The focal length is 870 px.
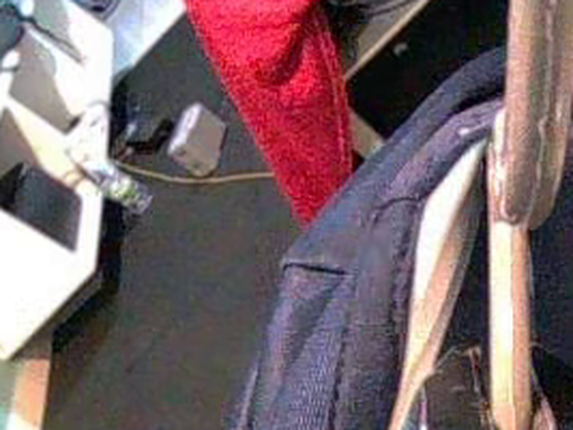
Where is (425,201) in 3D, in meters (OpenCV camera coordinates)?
(0.019, -0.002, 0.117)

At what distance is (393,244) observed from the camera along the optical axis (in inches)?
4.53

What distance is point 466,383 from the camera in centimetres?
8.7

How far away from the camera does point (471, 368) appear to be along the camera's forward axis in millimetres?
90

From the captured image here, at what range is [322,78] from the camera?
1.367 metres

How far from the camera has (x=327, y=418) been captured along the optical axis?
115 mm

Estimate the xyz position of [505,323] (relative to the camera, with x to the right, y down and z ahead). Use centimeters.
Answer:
(2.3, 1.1, 8.9)

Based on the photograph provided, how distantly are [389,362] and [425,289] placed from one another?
0.034 feet

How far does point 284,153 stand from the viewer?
1.459 meters

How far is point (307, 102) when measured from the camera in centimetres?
138.0

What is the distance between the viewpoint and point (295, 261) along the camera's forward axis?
0.156m

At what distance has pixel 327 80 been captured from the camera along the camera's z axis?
1373 mm

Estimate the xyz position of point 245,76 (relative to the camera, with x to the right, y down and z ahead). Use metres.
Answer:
(-0.059, -0.212, 1.384)
